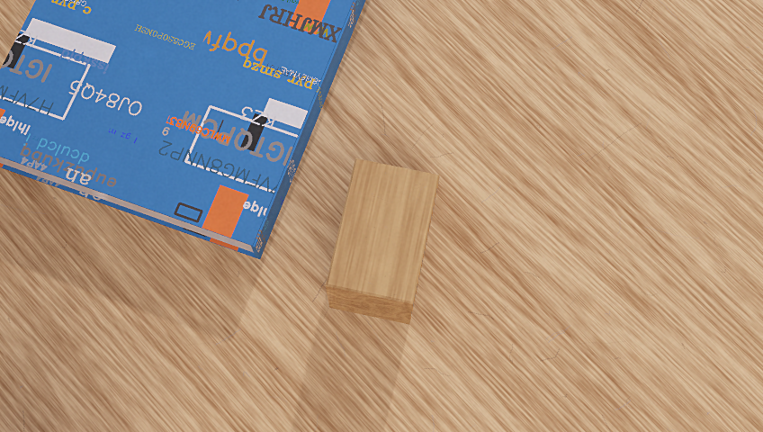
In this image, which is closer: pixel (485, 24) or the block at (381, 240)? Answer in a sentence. That would be the block at (381, 240).
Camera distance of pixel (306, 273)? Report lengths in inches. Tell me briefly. Close to 19.5 inches.
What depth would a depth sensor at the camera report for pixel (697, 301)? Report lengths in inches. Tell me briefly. About 19.4 inches.
